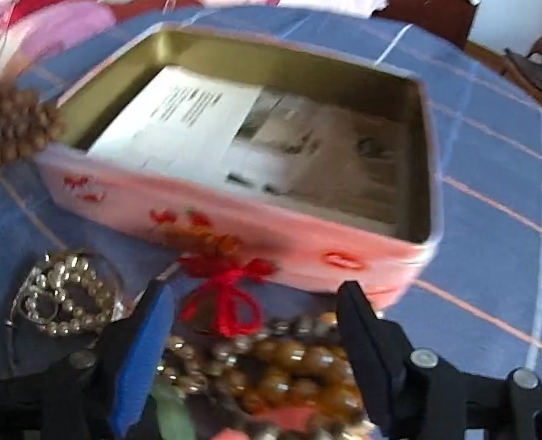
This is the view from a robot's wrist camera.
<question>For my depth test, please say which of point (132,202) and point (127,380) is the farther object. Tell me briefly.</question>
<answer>Of point (132,202) and point (127,380), the more remote from the camera is point (132,202).</answer>
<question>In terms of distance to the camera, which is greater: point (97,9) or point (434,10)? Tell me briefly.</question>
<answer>In this photo, of point (97,9) and point (434,10), the more distant one is point (434,10).</answer>
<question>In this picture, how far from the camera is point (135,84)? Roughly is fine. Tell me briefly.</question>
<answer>The distance from the camera to point (135,84) is 23cm.</answer>
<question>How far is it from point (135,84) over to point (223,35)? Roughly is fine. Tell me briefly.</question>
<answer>The vector from point (135,84) to point (223,35) has a length of 7cm.</answer>
